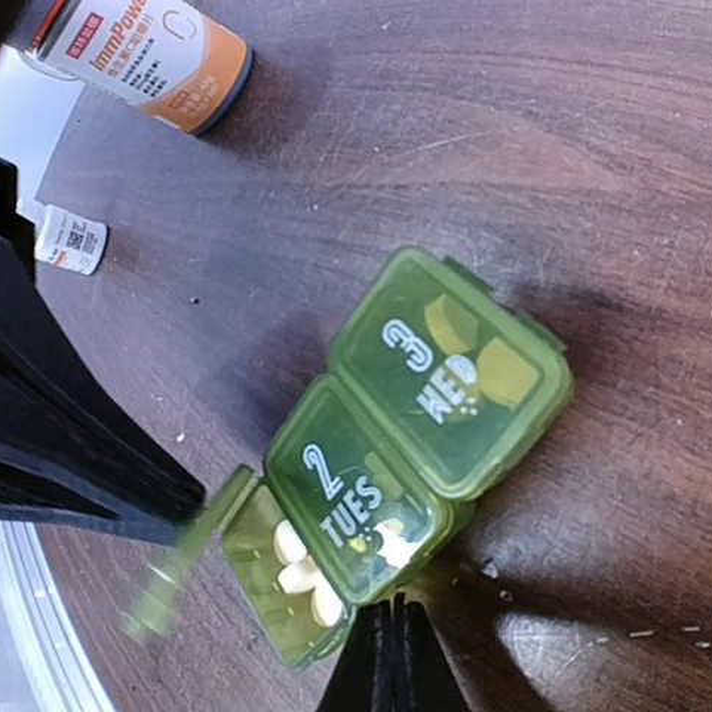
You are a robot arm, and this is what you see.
The small white bottle located at 71,241 — left of the gripper or not? Yes.
Is the gripper lined up with the lid located at 463,381 to within 30 millimetres? No.
Depth estimate for the lid located at 463,381, please. It's 77 millimetres away.
Report the distance the small white bottle located at 71,241 lies ahead of the fingertips along the gripper's heading. It's 184 millimetres.
